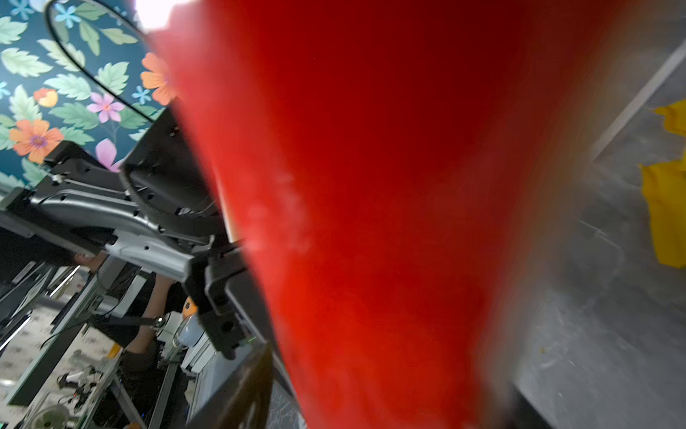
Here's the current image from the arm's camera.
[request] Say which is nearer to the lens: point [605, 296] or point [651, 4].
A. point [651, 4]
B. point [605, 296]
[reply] B.
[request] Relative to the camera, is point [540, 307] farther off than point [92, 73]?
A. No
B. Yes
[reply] A.
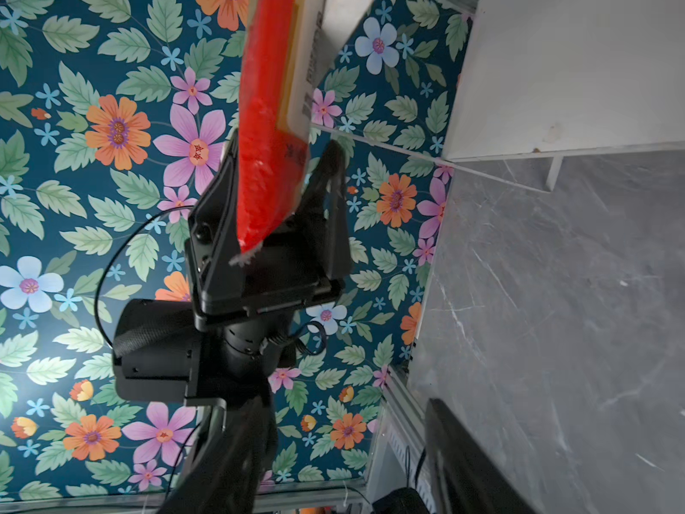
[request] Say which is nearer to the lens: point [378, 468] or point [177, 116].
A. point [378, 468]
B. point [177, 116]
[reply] B.
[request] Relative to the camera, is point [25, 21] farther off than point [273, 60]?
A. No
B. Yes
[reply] B.
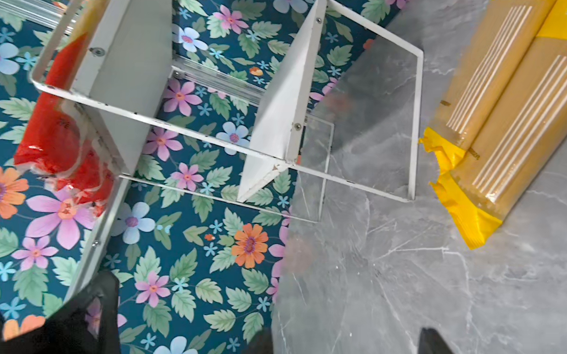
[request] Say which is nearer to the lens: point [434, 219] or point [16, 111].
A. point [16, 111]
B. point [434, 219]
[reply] B.
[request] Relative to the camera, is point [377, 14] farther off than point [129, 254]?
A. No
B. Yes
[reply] A.
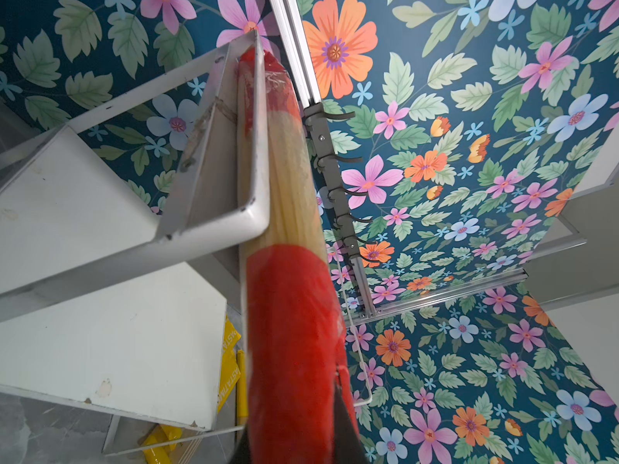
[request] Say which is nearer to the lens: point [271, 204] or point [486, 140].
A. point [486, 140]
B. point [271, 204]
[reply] B.
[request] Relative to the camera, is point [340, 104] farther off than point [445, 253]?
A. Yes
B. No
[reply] B.
